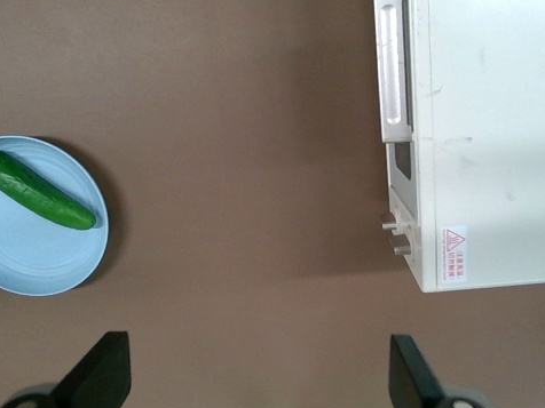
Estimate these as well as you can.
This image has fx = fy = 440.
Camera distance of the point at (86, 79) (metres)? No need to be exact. approx. 0.56 m
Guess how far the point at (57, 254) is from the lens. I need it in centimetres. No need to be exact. approx. 63 cm
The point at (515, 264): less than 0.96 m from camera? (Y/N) Y
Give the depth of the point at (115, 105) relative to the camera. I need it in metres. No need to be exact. approx. 0.57 m
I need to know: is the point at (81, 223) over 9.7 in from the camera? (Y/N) Y
